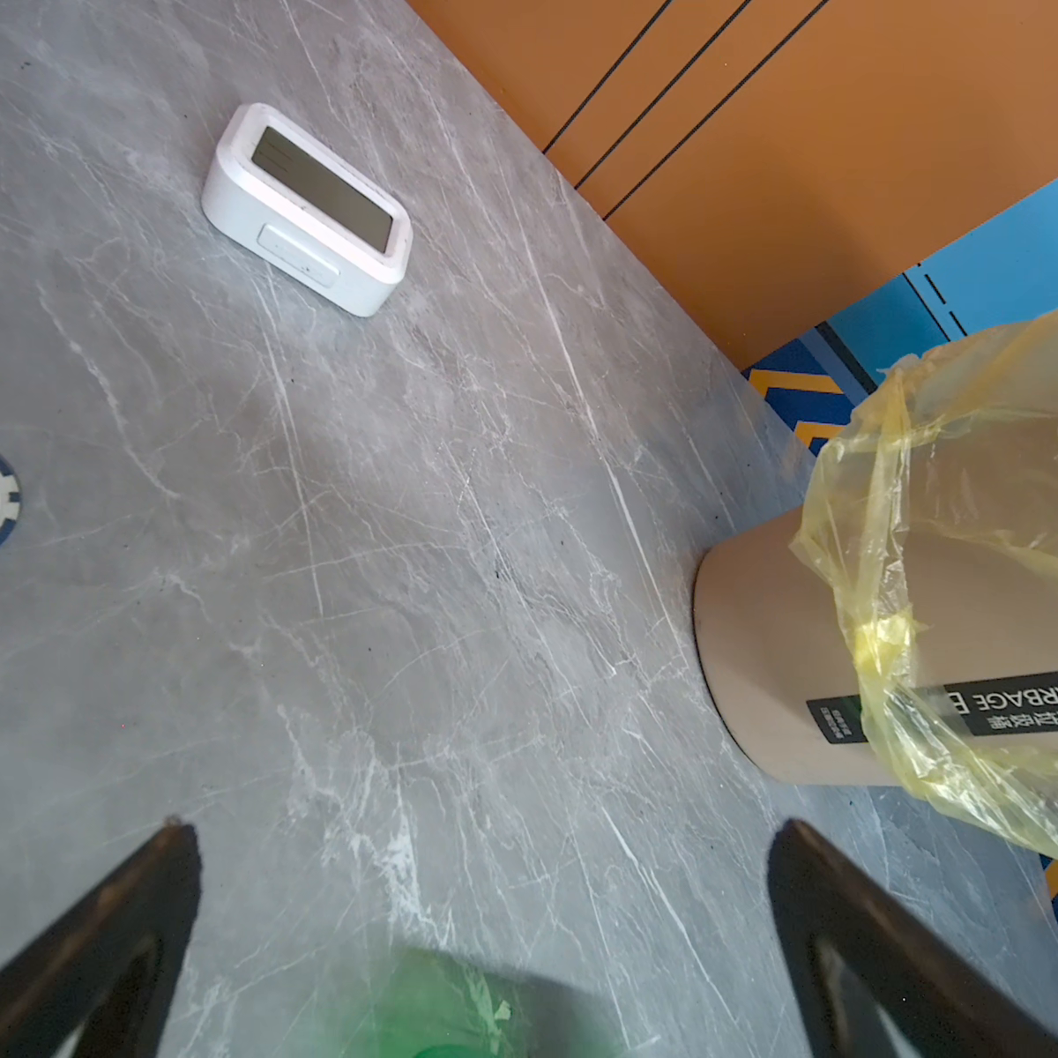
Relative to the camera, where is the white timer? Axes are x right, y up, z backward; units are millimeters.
(-78, 127, -257)
